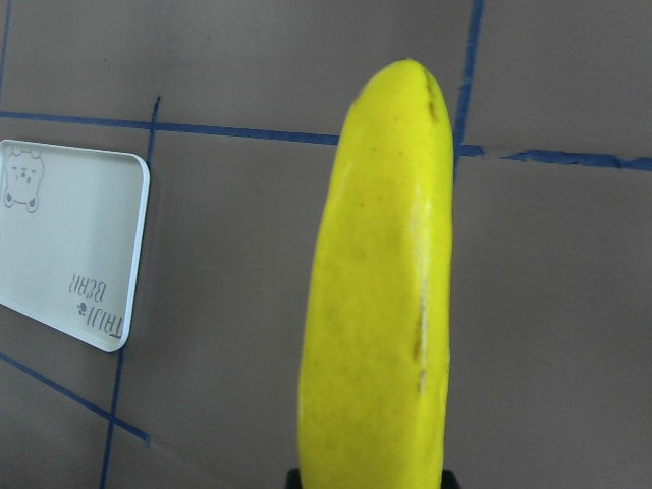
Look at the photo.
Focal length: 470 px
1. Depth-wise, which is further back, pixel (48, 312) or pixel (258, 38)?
pixel (48, 312)
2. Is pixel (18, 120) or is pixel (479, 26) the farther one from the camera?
pixel (18, 120)
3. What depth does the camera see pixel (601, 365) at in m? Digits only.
0.364
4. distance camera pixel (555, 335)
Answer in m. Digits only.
0.380
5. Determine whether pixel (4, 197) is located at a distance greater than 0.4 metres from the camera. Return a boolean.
true
